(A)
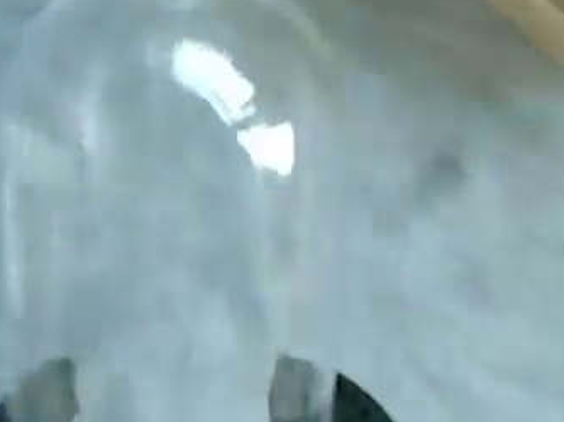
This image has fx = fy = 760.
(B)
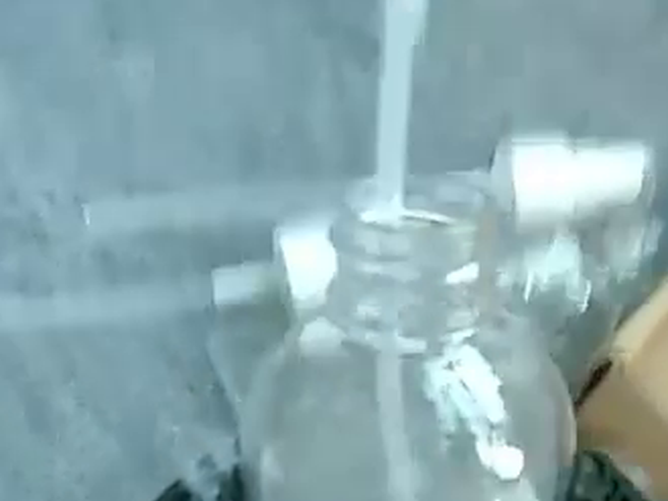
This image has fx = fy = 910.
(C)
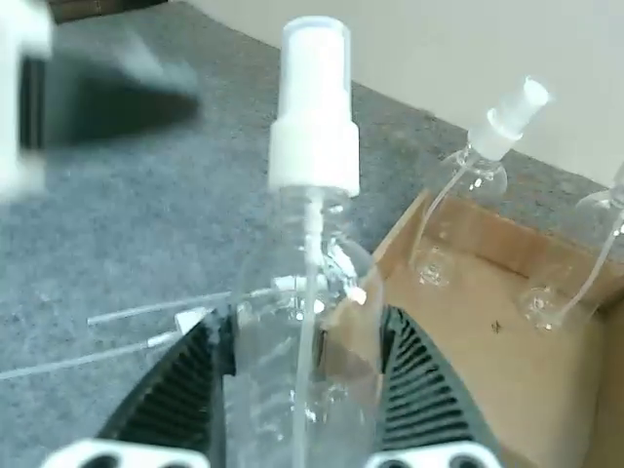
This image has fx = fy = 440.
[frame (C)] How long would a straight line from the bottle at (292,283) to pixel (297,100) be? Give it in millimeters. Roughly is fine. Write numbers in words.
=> Forty-four millimetres.
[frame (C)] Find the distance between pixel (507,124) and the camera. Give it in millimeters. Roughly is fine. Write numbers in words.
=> Two hundred nineteen millimetres.
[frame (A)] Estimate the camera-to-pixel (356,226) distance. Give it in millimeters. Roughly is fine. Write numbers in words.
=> Two hundred thirty-four millimetres.
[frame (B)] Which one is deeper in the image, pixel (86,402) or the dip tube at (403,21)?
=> The dip tube at (403,21).
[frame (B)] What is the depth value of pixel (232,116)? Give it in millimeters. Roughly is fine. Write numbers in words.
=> Two hundred sixty-five millimetres.
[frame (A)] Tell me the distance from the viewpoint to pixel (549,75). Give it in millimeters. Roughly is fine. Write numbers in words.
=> Two hundred twenty-eight millimetres.
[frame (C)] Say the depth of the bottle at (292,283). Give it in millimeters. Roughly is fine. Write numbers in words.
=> One hundred six millimetres.
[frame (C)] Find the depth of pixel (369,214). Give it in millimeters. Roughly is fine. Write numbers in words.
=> Three hundred fifty millimetres.
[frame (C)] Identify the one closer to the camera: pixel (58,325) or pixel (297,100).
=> Pixel (297,100).
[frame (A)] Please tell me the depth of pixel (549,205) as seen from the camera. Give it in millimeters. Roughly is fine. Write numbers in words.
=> Two hundred thirty-eight millimetres.
